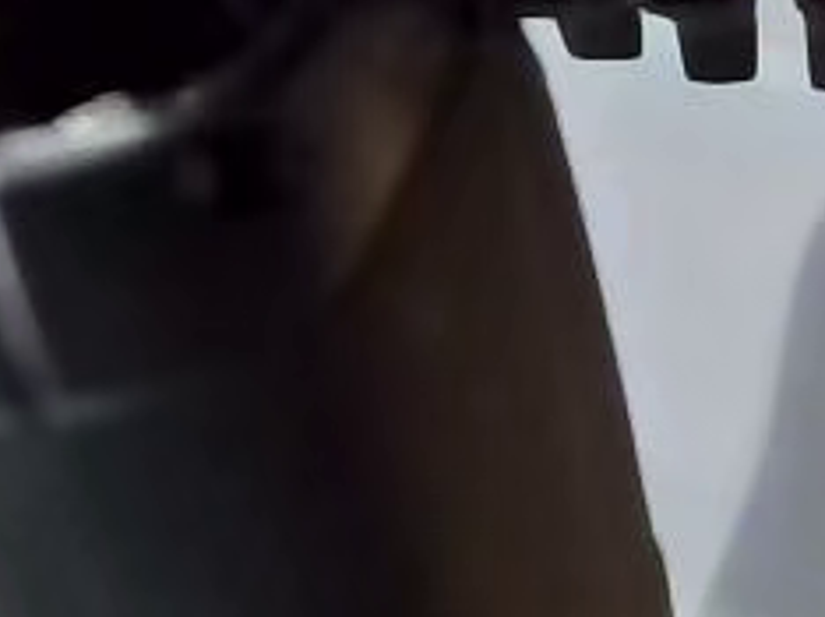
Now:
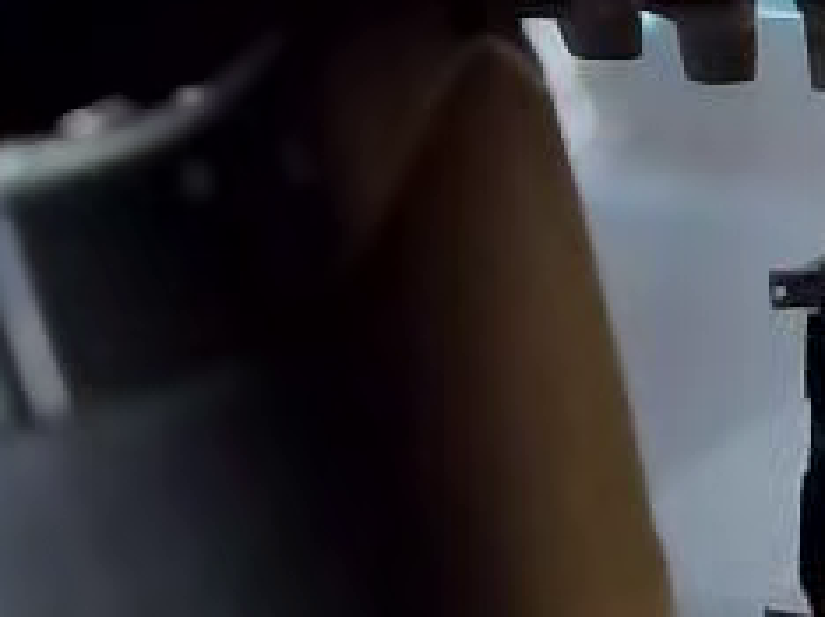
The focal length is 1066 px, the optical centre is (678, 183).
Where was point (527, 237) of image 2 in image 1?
on the gripper
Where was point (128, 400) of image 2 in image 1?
on the gripper
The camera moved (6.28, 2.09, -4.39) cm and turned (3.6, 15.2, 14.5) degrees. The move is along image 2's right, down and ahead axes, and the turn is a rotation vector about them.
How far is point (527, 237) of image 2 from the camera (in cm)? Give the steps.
In image 1: it moves with the camera, so can't triangulate
Depth by eye ~ 7.1 cm
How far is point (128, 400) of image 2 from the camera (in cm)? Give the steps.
In image 1: it moves with the camera, so can't triangulate
Depth by eye ~ 5.3 cm
